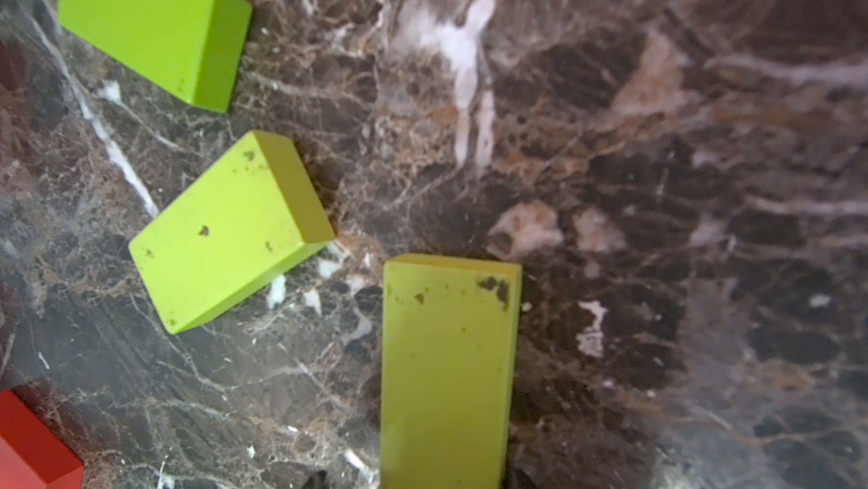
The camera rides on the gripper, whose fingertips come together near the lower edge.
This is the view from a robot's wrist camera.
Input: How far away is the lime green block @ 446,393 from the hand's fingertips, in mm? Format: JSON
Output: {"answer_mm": 28}
